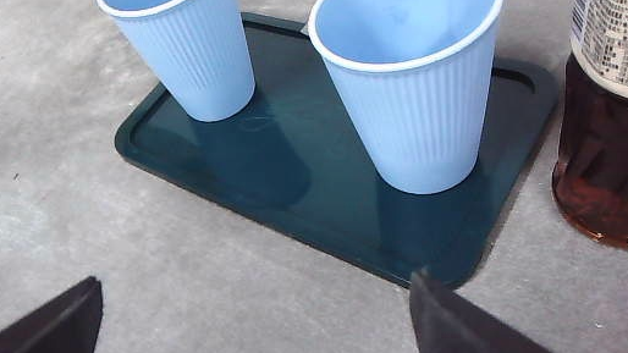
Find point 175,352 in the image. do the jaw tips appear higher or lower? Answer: higher
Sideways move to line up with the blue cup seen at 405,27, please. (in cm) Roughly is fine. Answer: 8 cm right
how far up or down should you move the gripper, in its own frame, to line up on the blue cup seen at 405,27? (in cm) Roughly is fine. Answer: 3 cm up
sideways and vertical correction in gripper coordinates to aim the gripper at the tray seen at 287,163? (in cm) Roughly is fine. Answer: 2 cm right and 6 cm down
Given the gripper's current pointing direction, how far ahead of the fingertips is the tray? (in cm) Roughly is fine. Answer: 22 cm
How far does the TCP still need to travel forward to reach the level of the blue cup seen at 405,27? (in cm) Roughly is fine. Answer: 19 cm
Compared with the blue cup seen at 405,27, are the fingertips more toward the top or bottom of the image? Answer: bottom
